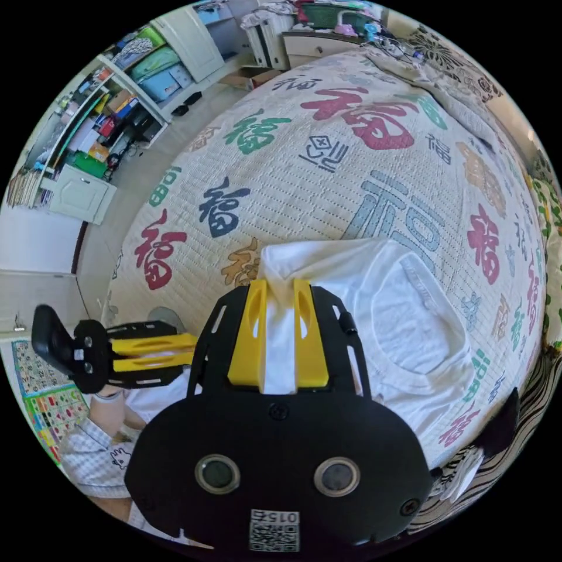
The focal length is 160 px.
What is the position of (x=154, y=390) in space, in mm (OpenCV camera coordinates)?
(-244, 203, 217)

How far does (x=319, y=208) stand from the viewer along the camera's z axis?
179 mm

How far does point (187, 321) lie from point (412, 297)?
297 mm

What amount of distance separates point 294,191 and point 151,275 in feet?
0.840

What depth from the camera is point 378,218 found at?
0.167 meters

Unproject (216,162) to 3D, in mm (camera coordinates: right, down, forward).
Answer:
(-106, -198, 212)

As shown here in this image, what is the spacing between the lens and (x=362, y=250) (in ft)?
0.525

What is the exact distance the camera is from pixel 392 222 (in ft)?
0.541

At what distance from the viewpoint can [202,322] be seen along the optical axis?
0.667 feet

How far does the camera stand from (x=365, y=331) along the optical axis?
0.163 meters

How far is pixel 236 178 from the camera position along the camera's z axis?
0.662 feet

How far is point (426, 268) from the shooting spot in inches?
5.73

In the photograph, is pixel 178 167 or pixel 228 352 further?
pixel 178 167

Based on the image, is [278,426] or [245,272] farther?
[245,272]

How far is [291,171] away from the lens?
18.7cm

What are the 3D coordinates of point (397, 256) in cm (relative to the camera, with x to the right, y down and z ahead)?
(12.5, -3.0, 15.1)

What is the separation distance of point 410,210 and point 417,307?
0.408 feet

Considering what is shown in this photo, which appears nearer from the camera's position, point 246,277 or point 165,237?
point 246,277

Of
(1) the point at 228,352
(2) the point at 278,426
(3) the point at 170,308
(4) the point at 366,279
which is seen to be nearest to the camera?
(2) the point at 278,426

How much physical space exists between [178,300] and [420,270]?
1.053 feet

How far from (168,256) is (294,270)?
0.196m

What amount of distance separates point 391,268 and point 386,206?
0.082m

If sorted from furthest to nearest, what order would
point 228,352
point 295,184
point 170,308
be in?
point 170,308
point 295,184
point 228,352
